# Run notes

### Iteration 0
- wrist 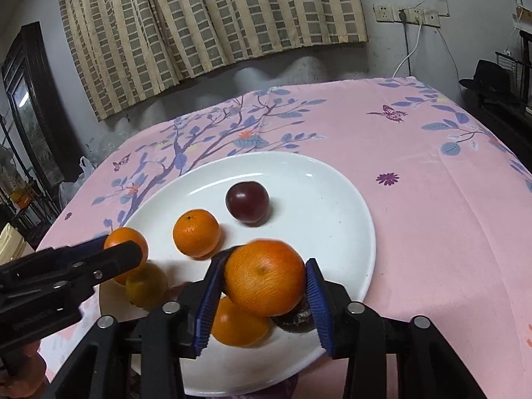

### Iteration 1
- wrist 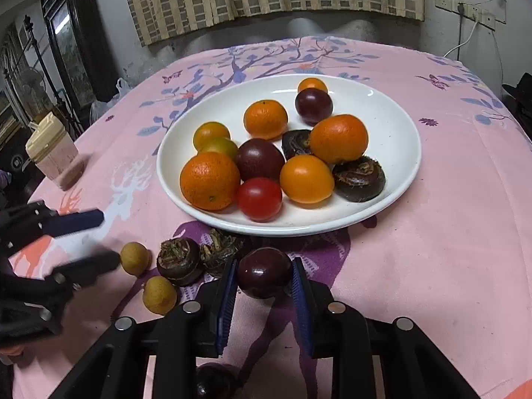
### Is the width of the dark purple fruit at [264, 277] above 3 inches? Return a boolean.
False

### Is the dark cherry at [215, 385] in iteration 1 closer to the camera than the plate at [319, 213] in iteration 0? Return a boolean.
True

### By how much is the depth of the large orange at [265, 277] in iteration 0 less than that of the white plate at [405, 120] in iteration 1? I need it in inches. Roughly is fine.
3

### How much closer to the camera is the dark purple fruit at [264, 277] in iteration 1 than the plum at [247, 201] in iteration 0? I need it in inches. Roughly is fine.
4

